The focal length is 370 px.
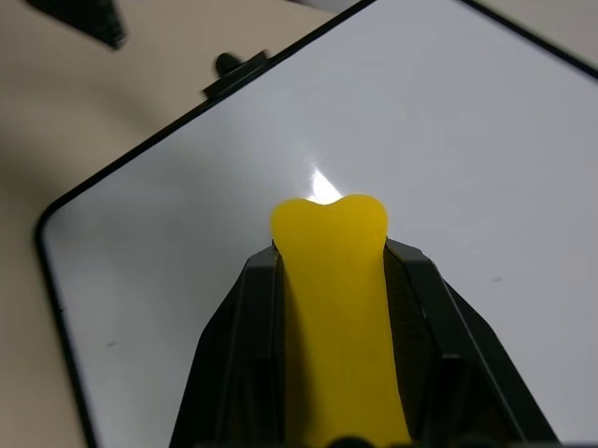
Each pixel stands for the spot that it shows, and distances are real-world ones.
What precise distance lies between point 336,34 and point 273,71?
0.029 metres

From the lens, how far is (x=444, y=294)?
0.234 ft

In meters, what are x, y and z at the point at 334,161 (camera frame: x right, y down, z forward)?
(0.013, -0.021, 0.121)

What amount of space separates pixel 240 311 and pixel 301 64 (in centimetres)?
10.2

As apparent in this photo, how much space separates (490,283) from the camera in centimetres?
10.1

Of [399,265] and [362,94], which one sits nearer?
[399,265]

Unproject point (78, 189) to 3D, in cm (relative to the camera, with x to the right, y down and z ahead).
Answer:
(-8.0, -1.3, 13.5)

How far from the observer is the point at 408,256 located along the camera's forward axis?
0.086 meters

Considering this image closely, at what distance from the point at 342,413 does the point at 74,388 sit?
0.079 meters

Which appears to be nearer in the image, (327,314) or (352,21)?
(327,314)

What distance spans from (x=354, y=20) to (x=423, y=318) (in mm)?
121

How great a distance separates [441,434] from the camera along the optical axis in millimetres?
67

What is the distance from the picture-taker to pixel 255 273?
0.271ft

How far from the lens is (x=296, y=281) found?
94 millimetres

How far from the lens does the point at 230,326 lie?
0.226 feet

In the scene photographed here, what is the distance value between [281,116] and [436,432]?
104mm

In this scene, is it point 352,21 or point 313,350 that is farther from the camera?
point 352,21

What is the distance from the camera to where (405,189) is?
0.374 feet

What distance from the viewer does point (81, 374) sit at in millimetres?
107

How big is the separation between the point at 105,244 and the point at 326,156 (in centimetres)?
8.0

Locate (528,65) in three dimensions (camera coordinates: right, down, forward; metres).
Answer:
(0.078, -0.052, 0.121)
